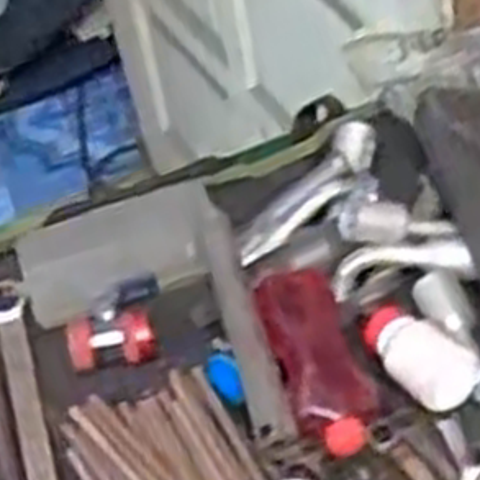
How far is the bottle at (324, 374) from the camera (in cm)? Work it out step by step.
Opposite edges: (286, 270), (355, 455)
Actual size ≈ 11.4 cm
Apparent size = sqrt((355 - 286)^2 + (455 - 270)^2) = 197 px
Focal length ≈ 1220 px
Depth = focal length * actual size / apparent size = 1220 * 11.4 / 197 = 70.6 cm
